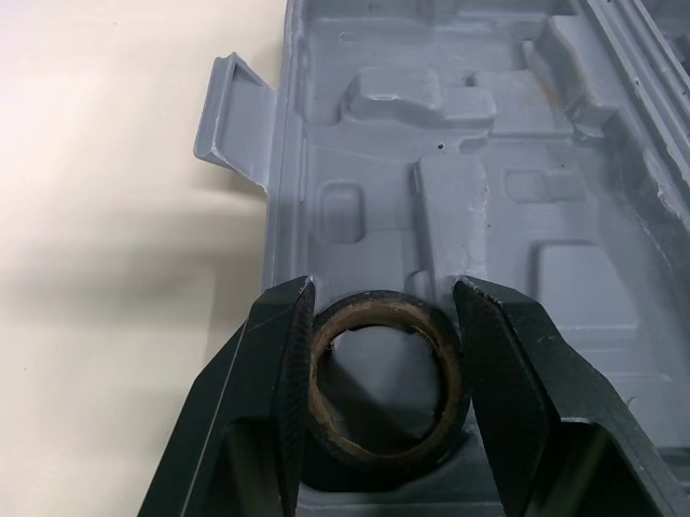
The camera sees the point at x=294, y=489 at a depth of 7.0 centimeters.
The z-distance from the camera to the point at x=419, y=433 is 9.3 centimeters.
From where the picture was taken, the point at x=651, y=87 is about 14.2 centimeters away.
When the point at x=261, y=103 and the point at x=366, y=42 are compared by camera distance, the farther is the point at x=366, y=42.
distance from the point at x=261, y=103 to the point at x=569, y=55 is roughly 11.7 centimeters
